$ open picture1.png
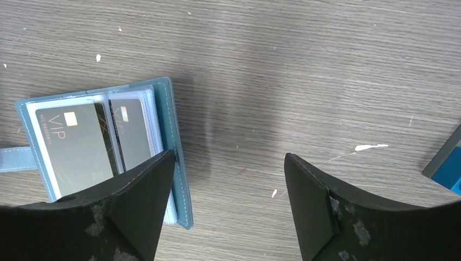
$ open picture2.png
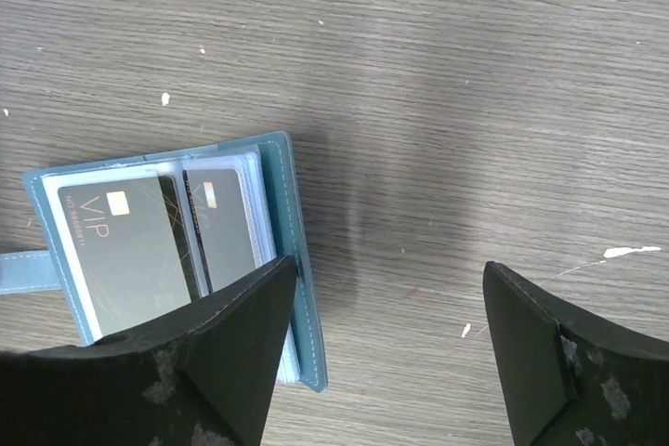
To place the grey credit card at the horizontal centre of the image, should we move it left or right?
right
